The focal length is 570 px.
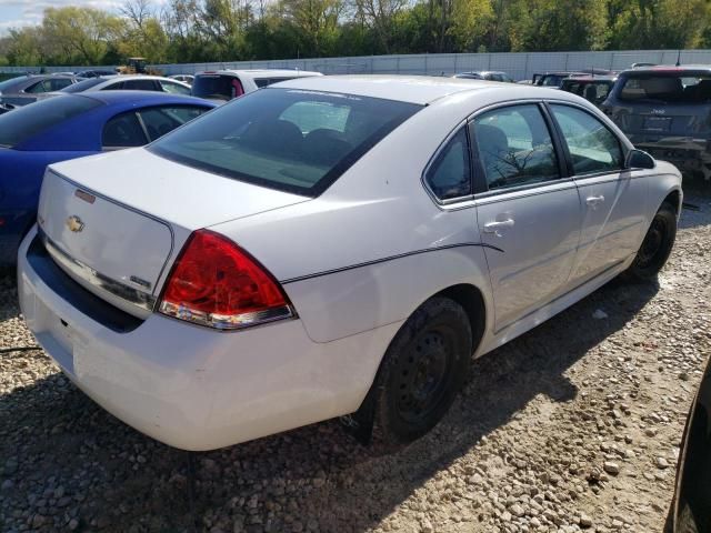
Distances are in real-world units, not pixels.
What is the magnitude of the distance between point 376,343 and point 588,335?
7.39 feet

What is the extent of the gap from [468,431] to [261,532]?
1.14m

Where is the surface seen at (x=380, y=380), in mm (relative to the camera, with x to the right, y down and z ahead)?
(101, 459, 2283)

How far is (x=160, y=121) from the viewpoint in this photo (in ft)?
16.2

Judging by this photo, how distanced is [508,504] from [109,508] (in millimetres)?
1596

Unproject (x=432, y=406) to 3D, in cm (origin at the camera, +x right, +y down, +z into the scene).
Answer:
(37, 67, 270)

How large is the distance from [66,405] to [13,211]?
1677mm

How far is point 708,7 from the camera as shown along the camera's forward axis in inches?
1660

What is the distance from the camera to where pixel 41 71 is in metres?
39.4

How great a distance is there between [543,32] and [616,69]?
14996 millimetres

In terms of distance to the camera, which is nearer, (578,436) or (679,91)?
(578,436)

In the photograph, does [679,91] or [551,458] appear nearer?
[551,458]

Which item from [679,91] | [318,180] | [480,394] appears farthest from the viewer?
[679,91]

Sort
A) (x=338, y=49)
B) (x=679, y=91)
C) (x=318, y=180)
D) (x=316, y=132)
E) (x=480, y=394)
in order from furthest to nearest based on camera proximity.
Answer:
(x=338, y=49), (x=679, y=91), (x=480, y=394), (x=316, y=132), (x=318, y=180)

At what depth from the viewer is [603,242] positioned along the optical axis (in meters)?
3.58

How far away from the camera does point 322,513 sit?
7.33 feet

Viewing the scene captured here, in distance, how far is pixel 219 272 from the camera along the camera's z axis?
1.78m

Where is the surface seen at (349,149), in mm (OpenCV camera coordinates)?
(-25, -486, 2350)

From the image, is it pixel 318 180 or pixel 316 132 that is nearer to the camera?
pixel 318 180

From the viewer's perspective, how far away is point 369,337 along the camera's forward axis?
211 cm

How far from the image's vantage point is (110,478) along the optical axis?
7.66ft

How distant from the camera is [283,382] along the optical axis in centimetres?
192

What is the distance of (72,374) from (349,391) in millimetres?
1052
